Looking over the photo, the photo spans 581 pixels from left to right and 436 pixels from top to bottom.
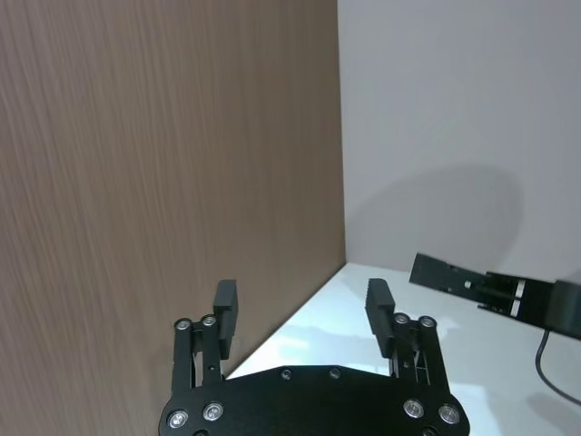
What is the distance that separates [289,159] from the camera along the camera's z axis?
585 mm

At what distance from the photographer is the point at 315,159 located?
0.661m

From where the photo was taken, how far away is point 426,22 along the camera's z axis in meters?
0.598

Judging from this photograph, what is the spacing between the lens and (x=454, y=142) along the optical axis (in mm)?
641

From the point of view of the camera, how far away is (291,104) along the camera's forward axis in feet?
1.882

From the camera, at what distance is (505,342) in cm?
54.3

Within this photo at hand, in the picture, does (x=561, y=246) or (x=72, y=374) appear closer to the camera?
(x=72, y=374)

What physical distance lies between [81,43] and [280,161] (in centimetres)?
31.8

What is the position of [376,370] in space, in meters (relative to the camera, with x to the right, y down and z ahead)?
(0.122, 0.211, 0.499)

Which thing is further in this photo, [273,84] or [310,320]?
[310,320]

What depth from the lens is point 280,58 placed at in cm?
53.2

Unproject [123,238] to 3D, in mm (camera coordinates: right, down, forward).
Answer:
(-162, 18, 348)

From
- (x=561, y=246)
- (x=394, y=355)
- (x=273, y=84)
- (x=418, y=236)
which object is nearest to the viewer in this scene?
(x=394, y=355)

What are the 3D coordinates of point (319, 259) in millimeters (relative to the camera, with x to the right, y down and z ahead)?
(60, 80, 724)

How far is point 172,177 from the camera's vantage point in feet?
1.280

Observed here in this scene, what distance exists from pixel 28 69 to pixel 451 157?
2.053 ft

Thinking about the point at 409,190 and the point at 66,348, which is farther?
the point at 409,190

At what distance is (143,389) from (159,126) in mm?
283

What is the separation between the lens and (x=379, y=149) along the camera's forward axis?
0.715 metres

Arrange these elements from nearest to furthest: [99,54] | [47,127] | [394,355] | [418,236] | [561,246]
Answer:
[394,355] < [47,127] < [99,54] < [561,246] < [418,236]

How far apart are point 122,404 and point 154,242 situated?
0.170 meters

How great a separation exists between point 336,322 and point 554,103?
0.492 metres

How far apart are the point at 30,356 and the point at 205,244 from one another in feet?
0.679
